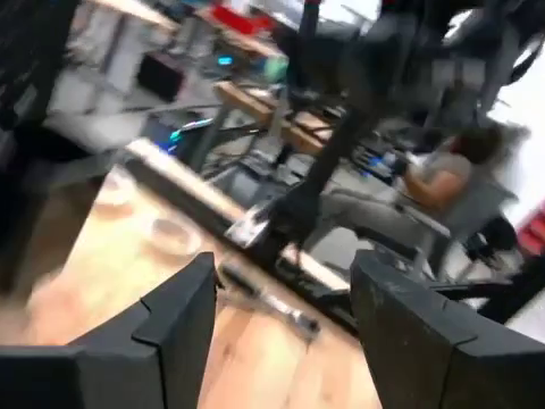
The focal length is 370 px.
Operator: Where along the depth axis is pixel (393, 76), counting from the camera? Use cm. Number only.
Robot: 26.0
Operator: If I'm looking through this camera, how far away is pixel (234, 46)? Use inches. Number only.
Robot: 191.2
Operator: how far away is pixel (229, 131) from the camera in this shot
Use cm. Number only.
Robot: 222.2
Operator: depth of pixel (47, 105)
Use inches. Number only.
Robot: 11.9
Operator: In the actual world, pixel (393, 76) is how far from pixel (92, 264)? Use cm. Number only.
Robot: 42.2
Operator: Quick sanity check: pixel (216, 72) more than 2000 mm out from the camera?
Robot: Yes
